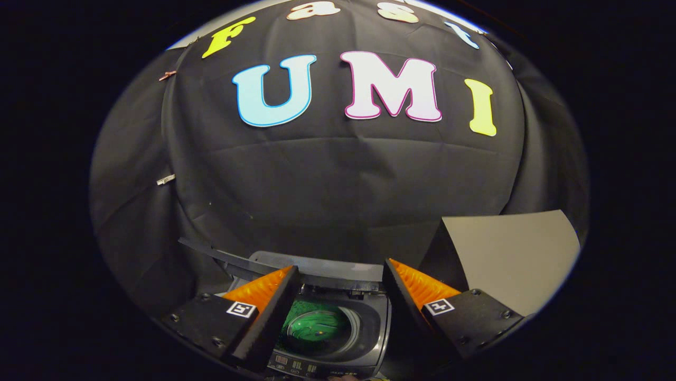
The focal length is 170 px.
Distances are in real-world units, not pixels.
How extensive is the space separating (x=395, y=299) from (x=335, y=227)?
1.926 ft

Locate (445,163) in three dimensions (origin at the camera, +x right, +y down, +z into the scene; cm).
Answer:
(38.6, -14.6, 55.6)

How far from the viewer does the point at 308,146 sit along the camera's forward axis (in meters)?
0.538

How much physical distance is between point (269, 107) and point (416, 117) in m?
0.497

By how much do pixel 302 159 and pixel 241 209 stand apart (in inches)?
14.80

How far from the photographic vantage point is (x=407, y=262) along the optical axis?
79.0cm

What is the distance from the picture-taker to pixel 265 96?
1.472ft

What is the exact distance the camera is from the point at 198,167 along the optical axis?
0.557m

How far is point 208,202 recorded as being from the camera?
2.092 ft

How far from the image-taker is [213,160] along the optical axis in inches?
21.52

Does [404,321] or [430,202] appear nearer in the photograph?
[404,321]

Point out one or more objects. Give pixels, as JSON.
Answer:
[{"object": "small grey top-loading washing machine", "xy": [369, 338]}, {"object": "control panel", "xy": [295, 366]}, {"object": "green garment", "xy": [316, 327]}, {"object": "lid", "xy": [317, 267]}, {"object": "pale grey board", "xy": [520, 259]}]

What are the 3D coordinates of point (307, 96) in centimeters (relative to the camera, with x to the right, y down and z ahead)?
(-11.4, -37.3, 45.8)

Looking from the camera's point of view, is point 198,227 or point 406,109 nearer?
point 406,109

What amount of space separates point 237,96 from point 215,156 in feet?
0.933

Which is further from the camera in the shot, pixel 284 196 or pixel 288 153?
pixel 284 196

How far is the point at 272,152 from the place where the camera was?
0.544 m

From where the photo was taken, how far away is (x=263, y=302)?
0.079 meters
